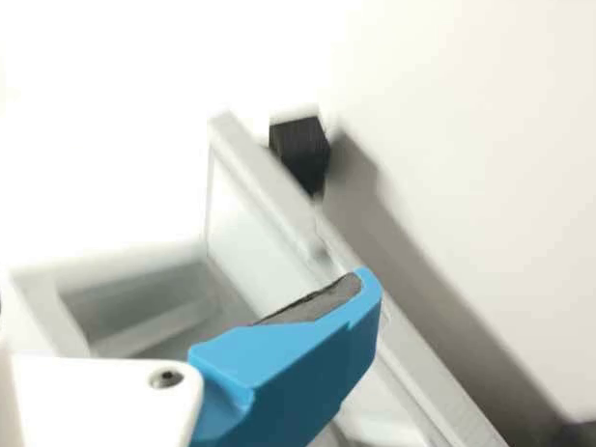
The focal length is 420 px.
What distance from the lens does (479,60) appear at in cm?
27.2

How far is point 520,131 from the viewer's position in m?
0.265

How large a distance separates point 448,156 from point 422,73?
6.2 centimetres

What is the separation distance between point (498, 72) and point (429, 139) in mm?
63

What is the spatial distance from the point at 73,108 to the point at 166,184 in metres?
0.177

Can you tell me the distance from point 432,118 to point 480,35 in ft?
0.196

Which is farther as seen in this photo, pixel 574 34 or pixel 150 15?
pixel 150 15

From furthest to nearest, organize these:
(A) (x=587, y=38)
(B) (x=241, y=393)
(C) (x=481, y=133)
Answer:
(C) (x=481, y=133)
(A) (x=587, y=38)
(B) (x=241, y=393)

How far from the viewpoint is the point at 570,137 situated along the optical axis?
246 mm

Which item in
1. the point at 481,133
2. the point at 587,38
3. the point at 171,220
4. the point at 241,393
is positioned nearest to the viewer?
the point at 241,393

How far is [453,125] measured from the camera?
0.295 metres

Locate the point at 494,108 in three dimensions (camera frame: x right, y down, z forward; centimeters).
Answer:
(12.6, -7.4, 27.3)

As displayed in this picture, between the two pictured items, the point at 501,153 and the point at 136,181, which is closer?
the point at 501,153

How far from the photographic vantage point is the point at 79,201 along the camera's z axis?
0.538 metres

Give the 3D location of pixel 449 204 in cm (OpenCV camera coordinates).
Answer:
(11.3, -1.4, 31.4)

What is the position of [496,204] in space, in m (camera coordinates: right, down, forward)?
(0.135, -0.013, 0.288)

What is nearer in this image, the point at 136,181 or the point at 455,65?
the point at 455,65

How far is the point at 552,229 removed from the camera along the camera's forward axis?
0.266m

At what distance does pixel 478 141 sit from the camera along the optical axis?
285 millimetres

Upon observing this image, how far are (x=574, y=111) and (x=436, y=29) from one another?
0.104m

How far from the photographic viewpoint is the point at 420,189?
12.93 inches

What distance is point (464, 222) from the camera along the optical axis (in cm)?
31.0

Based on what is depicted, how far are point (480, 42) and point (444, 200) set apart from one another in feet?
0.355
